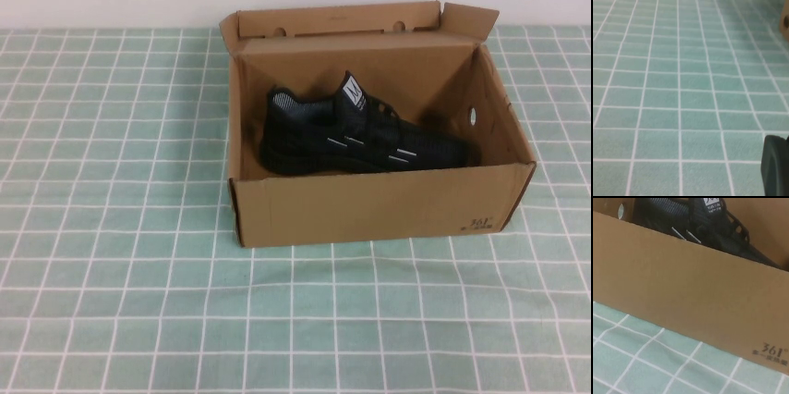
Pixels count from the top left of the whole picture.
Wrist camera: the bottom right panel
| viewer distance to the spot at pixel (611, 377) | 19.1 in |
| lens-to-shoe at (705, 214) distance | 21.2 in |
| line length the shoe at (705, 214) to the spot at pixel (611, 377) | 9.5 in |
| camera depth of the spot at pixel (644, 260) | 18.4 in |
| distance from camera to the spot at pixel (718, 336) | 20.3 in |
| the spot at pixel (606, 298) z distance from camera | 21.3 in |
| the spot at pixel (707, 308) observed depth | 19.0 in |
| depth of the spot at pixel (635, 293) | 20.1 in |
